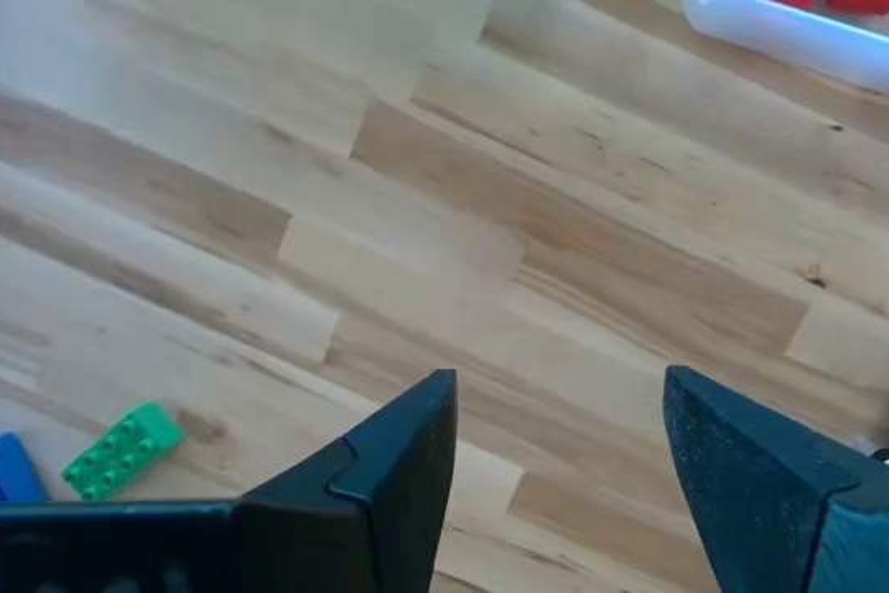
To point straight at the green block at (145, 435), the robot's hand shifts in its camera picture down.
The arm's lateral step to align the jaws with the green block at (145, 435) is 24.0 centimetres left.
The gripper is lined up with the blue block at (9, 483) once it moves 33.3 centimetres left and 17.2 centimetres down.
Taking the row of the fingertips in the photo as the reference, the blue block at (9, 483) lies below it.
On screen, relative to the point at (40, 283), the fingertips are lower.
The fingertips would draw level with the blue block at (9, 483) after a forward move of 17.6 centimetres.
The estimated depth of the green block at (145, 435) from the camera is 32.6 centimetres.
